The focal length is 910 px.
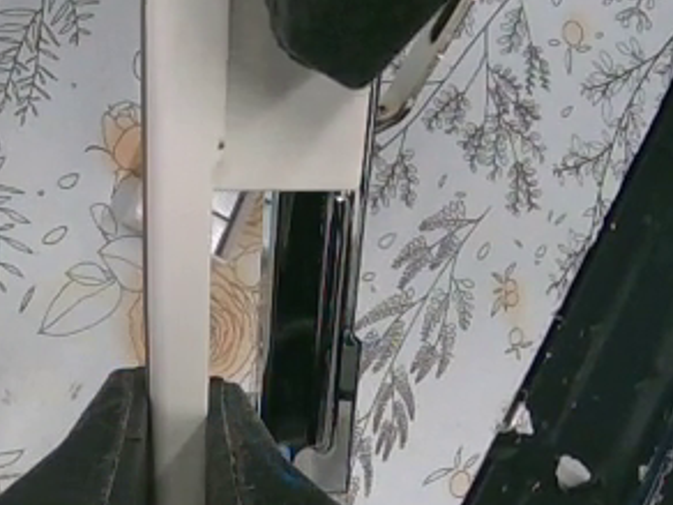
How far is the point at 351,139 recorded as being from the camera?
0.114 metres

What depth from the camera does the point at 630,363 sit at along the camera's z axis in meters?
0.337

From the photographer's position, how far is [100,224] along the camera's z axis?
0.244 m

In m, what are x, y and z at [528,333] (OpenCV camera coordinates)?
(0.063, 0.027, 0.313)

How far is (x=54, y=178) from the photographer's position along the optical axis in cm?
23.8

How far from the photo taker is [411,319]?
29.1cm

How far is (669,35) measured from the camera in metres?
0.356

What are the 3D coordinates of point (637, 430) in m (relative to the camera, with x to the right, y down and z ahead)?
(0.105, 0.063, 0.336)

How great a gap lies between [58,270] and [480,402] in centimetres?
14.3

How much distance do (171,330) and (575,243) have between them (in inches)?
9.21

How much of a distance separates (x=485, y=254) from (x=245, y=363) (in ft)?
0.302

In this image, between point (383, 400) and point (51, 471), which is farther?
point (383, 400)

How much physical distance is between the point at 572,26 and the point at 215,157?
9.98 inches

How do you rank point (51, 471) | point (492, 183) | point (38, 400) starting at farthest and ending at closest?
point (492, 183) → point (38, 400) → point (51, 471)

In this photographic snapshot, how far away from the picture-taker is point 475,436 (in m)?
0.300

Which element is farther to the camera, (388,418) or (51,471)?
(388,418)

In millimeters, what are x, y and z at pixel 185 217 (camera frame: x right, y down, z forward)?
(-19, -4, 110)

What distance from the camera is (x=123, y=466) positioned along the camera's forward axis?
99 millimetres

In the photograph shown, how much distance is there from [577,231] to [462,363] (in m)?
0.066

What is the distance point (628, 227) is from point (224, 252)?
157 mm

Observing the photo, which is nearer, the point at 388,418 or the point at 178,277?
the point at 178,277

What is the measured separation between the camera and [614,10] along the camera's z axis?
1.126 ft

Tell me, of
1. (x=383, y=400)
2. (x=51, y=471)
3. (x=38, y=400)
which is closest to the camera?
(x=51, y=471)
